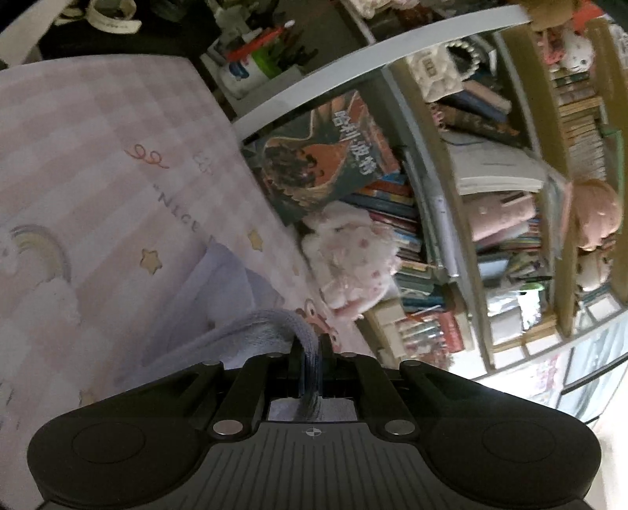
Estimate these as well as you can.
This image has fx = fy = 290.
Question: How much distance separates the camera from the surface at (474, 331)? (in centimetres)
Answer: about 80.2 cm

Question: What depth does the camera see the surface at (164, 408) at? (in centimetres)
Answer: about 6.3 cm

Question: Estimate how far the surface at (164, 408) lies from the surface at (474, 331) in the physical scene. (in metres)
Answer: about 0.925 m

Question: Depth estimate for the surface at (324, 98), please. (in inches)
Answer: about 18.1 in

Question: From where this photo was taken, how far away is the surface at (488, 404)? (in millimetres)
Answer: about 62 mm

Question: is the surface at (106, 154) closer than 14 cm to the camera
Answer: no

